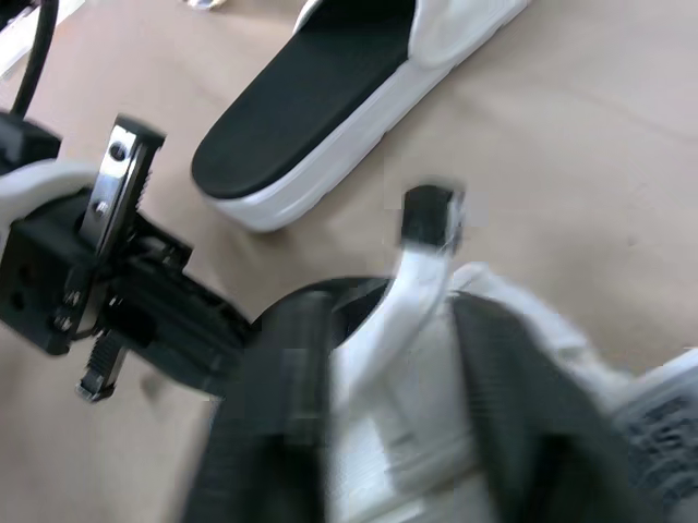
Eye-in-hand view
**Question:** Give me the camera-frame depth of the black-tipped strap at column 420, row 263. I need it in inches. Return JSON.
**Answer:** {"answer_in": 3.7}

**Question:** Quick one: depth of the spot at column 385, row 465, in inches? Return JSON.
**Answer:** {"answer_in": 3.6}

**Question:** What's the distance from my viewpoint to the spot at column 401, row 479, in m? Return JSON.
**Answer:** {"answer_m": 0.088}

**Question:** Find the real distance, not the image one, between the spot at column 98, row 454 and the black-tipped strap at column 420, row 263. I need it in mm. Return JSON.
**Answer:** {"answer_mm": 165}

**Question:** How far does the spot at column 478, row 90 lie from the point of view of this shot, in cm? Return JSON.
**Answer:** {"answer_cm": 18.5}

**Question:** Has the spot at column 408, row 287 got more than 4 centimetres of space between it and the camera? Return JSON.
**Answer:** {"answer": true}

